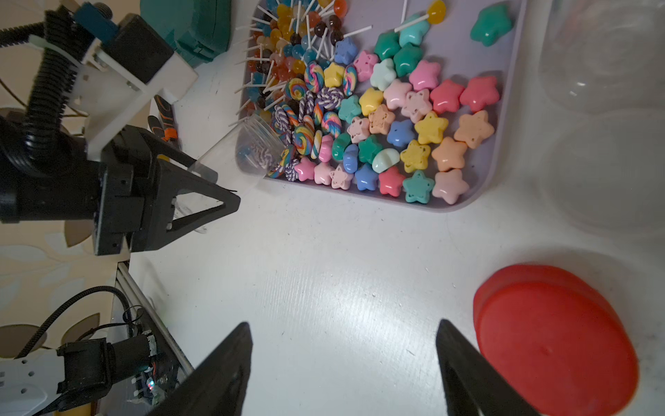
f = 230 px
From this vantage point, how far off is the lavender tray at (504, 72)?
about 16.0 centimeters

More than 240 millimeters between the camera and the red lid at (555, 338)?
no

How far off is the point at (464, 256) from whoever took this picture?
about 17.1 centimeters

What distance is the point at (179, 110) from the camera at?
about 46.2 centimeters

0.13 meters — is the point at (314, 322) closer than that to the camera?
no

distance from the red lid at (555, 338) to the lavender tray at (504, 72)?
about 15.4 centimeters

